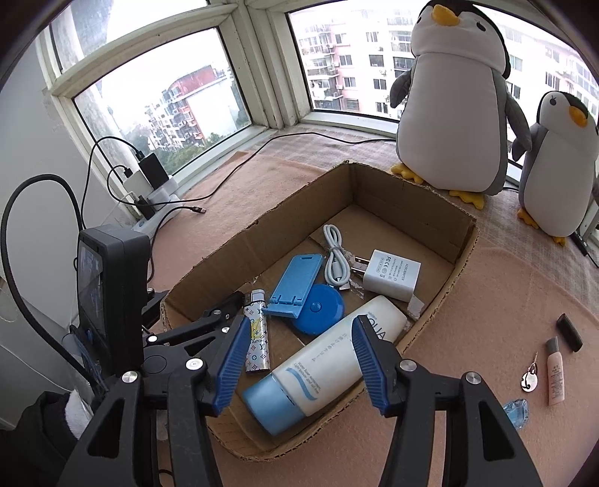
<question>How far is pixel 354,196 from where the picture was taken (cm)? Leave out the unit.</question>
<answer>28.1</answer>
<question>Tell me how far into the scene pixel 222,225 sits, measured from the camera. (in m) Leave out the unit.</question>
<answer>0.333</answer>
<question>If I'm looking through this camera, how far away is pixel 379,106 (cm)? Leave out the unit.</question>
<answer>39.2</answer>
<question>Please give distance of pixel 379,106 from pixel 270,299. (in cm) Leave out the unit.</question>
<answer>44.8</answer>
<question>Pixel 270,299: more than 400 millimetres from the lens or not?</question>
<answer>No</answer>
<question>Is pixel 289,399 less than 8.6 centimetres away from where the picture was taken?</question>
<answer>No</answer>
